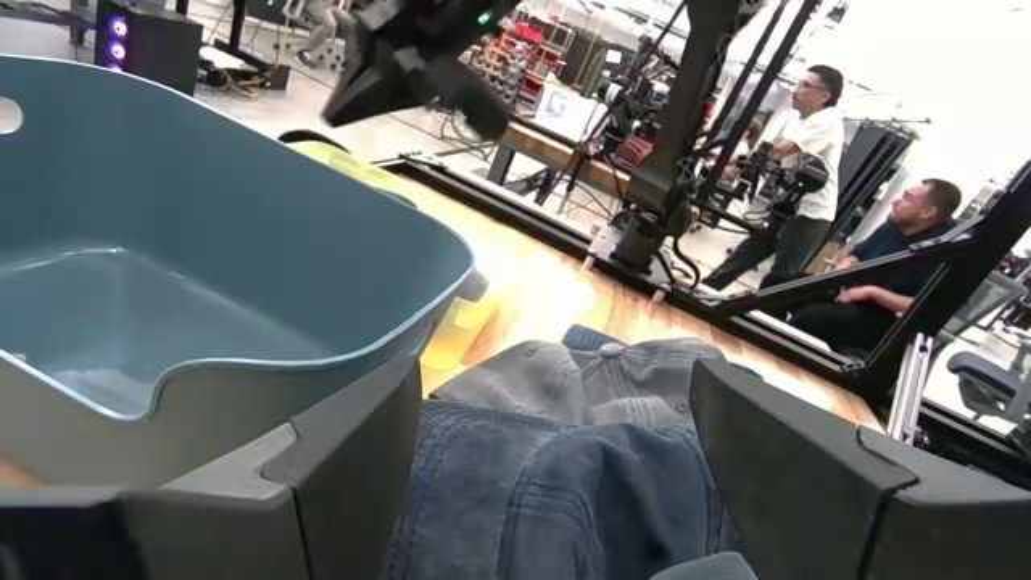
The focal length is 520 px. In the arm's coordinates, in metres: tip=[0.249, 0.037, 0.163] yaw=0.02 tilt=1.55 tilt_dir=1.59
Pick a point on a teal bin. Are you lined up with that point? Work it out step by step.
Teal bin: pixel (223, 279)
Spot straight below the gripper: below the image
Offset right in the image ≈ -0.173 m
Offset up in the image ≈ 0.236 m
Image right, in the arm's axes = (cos(yaw), sin(yaw)) = (cos(0.02), sin(0.02)) = (1.000, 0.020)
Image up, in the arm's axes = (-sin(yaw), cos(yaw)) = (-0.020, 1.000)
Move = offset right × image right + offset up × image up = -0.173 × (1.000, 0.020) + 0.236 × (-0.020, 1.000) = (-0.178, 0.233) m
Goal = tip + move = (0.249, 0.037) + (-0.178, 0.233) = (0.071, 0.270) m
Length of the move = √((-0.178)² + 0.233²) = 0.293 m
Lined up (within 0.02 m)? 0.293 ≥ 0.02, so no
